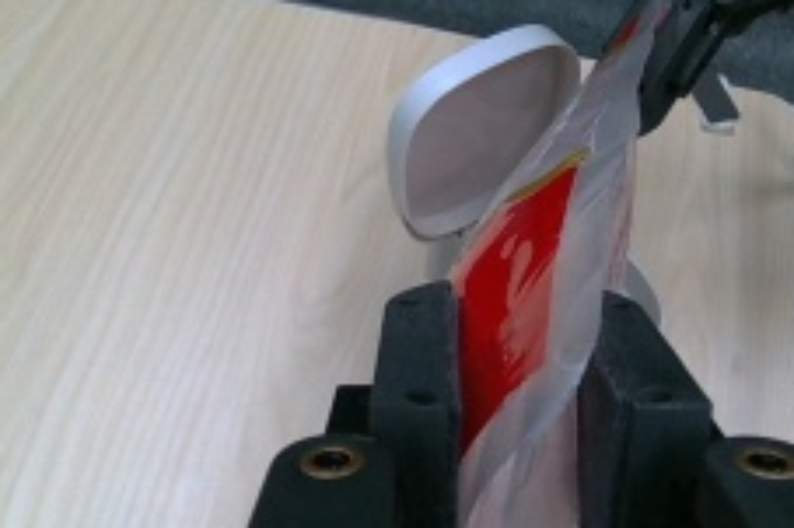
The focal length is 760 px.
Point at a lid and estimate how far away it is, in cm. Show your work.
Pixel: (477, 113)
Edges: (399, 211), (540, 28)
Apparent span = sqrt((540 - 399)^2 + (211 - 28)^2) = 231 px
Physical span ≈ 7.5 cm
Distance = focal length * physical span / apparent span = 760 * 7.5 / 231 = 24.7 cm
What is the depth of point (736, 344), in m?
0.40
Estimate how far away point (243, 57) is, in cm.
47.1
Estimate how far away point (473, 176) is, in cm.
28.1
